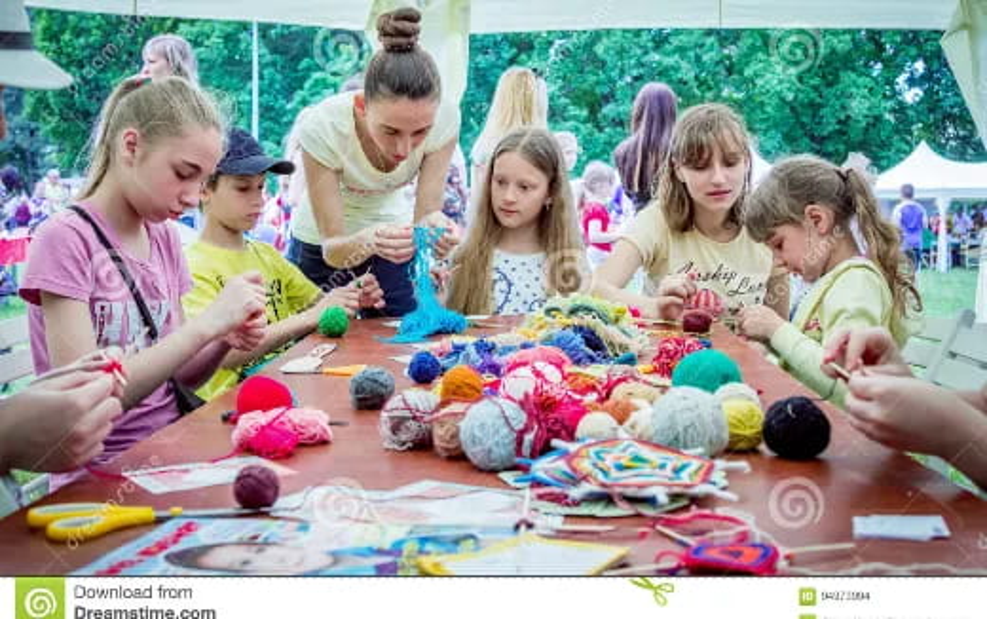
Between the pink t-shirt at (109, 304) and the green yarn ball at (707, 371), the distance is 0.85 metres.
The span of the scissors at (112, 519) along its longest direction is 0.24 metres.
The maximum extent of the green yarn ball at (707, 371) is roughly 0.08 metres.
